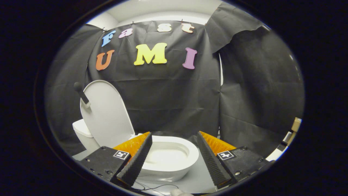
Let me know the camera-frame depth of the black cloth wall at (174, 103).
I'd say 1.105 metres.
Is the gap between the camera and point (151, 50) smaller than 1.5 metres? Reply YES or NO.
YES.
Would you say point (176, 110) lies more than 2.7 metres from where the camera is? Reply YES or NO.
NO.
